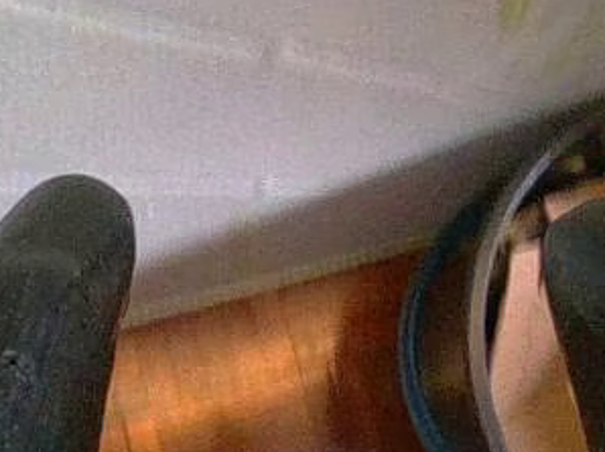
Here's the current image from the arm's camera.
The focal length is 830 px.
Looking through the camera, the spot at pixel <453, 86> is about 13 inches away.
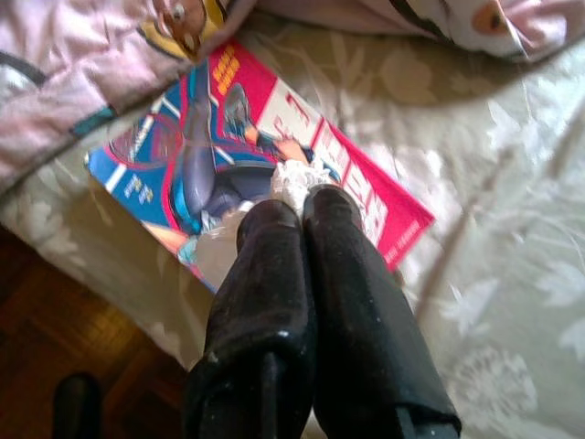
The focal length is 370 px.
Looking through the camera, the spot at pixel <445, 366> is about 10 inches away.
